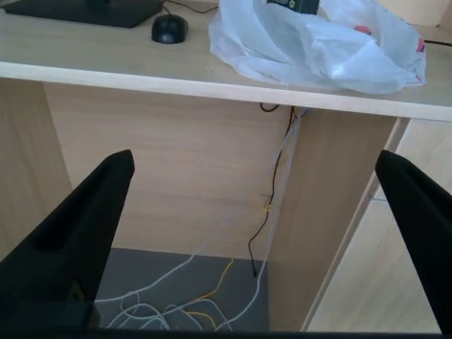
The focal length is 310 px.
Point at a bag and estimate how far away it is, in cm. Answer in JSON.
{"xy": [321, 42], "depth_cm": 27.1}
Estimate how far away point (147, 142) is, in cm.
91.9
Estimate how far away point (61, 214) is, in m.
0.089
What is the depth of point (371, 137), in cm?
44.2
